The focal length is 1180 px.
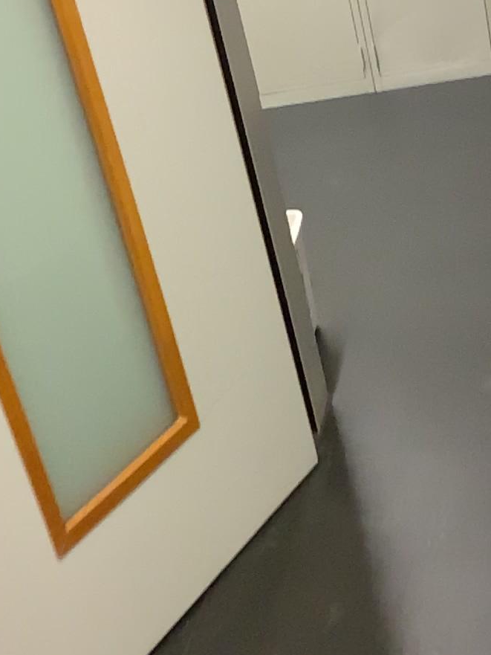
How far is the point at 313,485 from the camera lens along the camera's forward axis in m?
2.46

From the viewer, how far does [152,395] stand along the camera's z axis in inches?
83.4

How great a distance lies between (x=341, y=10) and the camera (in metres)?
4.69

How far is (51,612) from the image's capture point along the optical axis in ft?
6.37

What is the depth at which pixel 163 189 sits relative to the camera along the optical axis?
6.76ft

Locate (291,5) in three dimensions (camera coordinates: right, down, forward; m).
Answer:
(0.18, -1.30, 4.72)

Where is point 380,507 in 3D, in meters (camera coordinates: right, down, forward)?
(0.27, 0.35, 2.34)

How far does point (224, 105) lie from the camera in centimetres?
221

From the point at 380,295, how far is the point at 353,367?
38 centimetres

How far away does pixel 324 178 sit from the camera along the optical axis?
159 inches

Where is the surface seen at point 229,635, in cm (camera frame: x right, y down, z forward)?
(-3, 54, 212)

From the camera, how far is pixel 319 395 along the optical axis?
8.99ft

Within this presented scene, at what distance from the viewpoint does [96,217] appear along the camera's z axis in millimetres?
1964
